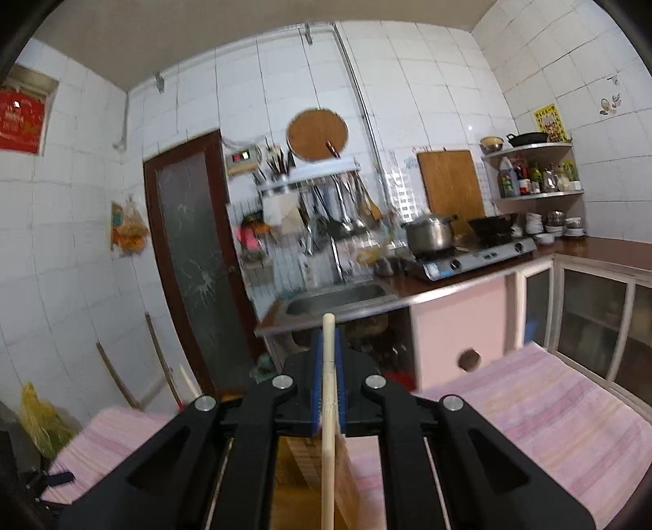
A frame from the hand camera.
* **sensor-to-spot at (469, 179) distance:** 1.4 m
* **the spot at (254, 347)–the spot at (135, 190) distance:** 1.4 m
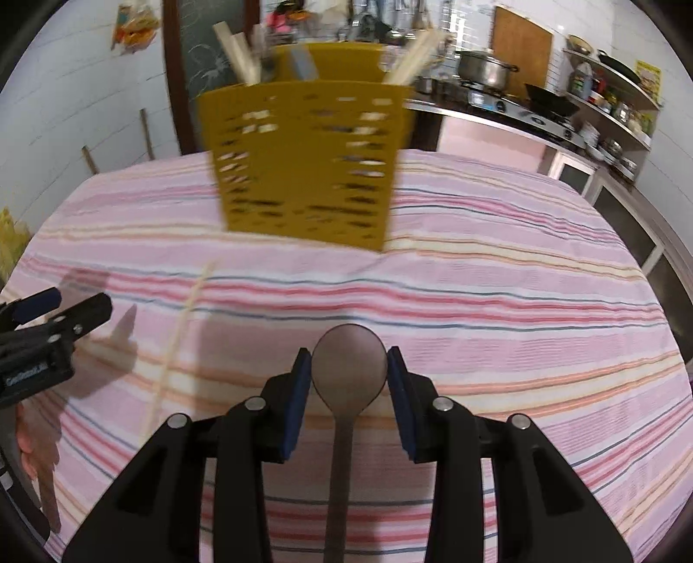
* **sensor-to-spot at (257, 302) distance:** 0.2 m
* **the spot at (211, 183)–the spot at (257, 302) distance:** 0.2 m
